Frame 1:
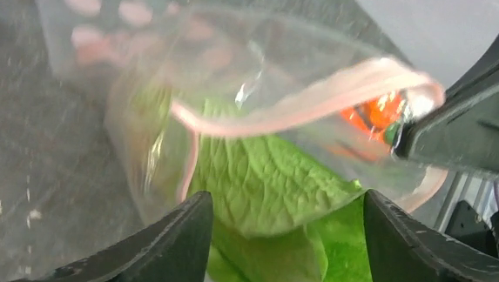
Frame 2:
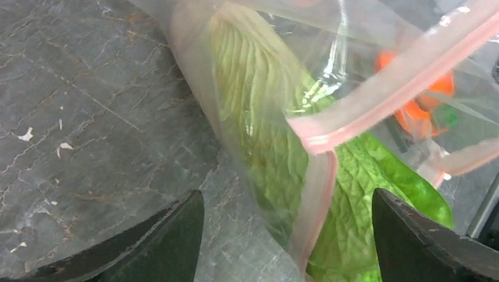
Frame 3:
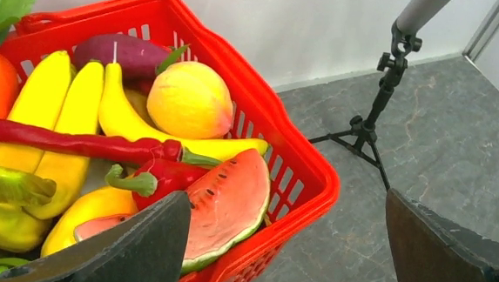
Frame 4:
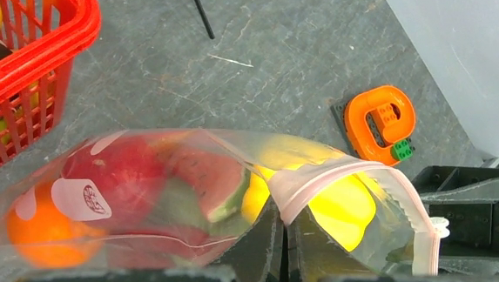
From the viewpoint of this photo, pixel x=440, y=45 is 712 millimeters away.
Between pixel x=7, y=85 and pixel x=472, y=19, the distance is 702 millimeters.
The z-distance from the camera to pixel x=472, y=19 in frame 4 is 641 millimeters.
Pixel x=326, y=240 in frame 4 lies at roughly 92 millimeters from the camera.
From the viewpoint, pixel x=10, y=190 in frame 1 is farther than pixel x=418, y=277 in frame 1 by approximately 233 millimeters.
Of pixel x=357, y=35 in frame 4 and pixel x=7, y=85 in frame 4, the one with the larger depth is pixel x=357, y=35 in frame 4.
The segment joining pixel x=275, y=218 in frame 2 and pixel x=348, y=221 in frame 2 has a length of 40 millimeters.
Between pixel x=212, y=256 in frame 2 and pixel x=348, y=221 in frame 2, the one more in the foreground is pixel x=348, y=221 in frame 2.
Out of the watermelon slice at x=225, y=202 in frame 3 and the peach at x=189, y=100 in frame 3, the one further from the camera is the peach.
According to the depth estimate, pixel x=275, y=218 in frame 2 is 194 millimeters from the camera.
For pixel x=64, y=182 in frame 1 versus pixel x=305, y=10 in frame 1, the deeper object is pixel x=305, y=10 in frame 1.
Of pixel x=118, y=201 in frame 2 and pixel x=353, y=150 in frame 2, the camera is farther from pixel x=118, y=201 in frame 2.
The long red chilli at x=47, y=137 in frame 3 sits 316 millimeters from the camera.
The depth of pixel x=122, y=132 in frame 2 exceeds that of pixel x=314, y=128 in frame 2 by 181 millimeters.
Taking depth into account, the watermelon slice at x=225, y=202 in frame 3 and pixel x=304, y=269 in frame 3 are 267 millimeters apart.
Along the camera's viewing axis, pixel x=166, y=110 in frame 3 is 352 millimeters out.
